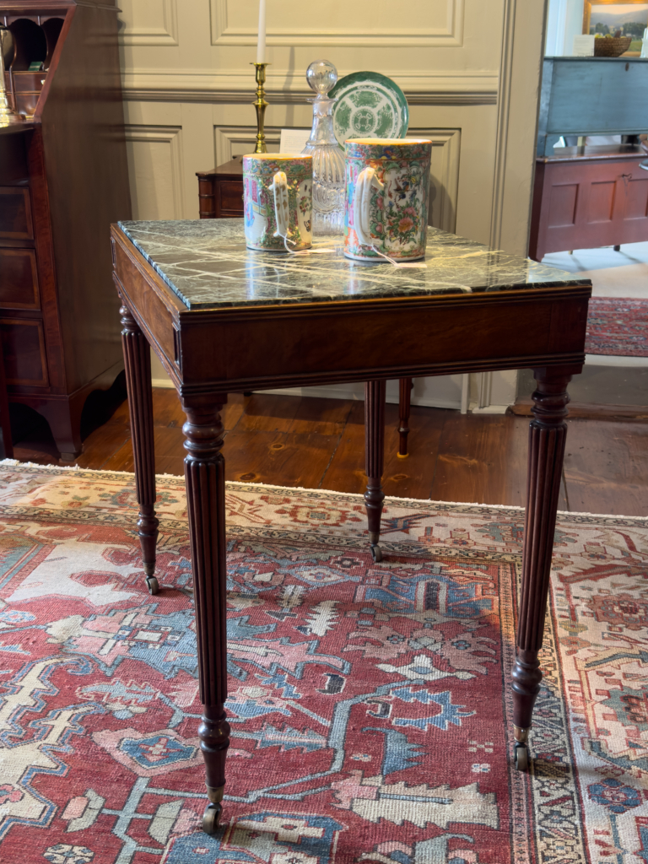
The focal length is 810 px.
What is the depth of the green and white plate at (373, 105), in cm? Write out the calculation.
Opposite edges: (332, 110), (408, 110)
Real span ≈ 22.7 cm
Span in the image = 408 - 332 = 76 px
Depth = focal length * real span / span in the image = 810 * 22.7 / 76 = 241.9 cm
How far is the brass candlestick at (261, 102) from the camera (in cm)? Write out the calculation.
Opposite edges: (259, 63), (262, 153)
Real span ≈ 29.7 cm
Span in the image = sqrt((262 - 259)^2 + (153 - 63)^2) = 90 px
Depth = focal length * real span / span in the image = 810 * 29.7 / 90 = 267.3 cm
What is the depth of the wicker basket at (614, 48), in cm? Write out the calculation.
Opposite edges: (594, 44), (629, 45)
Real span ≈ 27.9 cm
Span in the image = sqrt((629 - 594)^2 + (45 - 44)^2) = 35 px
Depth = focal length * real span / span in the image = 810 * 27.9 / 35 = 645.7 cm
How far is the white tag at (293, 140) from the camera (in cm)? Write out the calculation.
Opposite edges: (280, 137), (309, 137)
Real span ≈ 9.5 cm
Span in the image = 309 - 280 = 29 px
Depth = focal length * real span / span in the image = 810 * 9.5 / 29 = 265.3 cm
